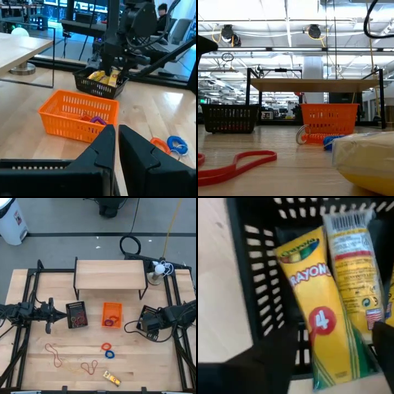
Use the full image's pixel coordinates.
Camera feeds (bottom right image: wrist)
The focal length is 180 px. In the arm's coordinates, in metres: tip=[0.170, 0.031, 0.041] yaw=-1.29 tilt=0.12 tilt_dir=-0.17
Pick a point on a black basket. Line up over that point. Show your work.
Black basket: pixel (251, 268)
Where the gripper would land: (334, 326)
Error right in the image ≈ -0.045 m
Error up in the image ≈ 0.036 m
Image right, in the arm's axes = (cos(yaw), sin(yaw)) = (cos(-1.29), sin(-1.29)) = (0.277, -0.961)
Image up, in the arm's axes = (-sin(yaw), cos(yaw)) = (0.961, 0.277)
Move = error right × image right + error up × image up = -0.045 × (0.277, -0.961) + 0.036 × (0.961, 0.277) = (0.022, 0.053) m
New position = tip + move = (0.170, 0.031) + (0.022, 0.053) = (0.192, 0.084) m
Length of the move = √(0.022² + 0.053²) = 0.057 m
Lined up to begin with (within 0.02 m)? 0.057 ≥ 0.02, so no
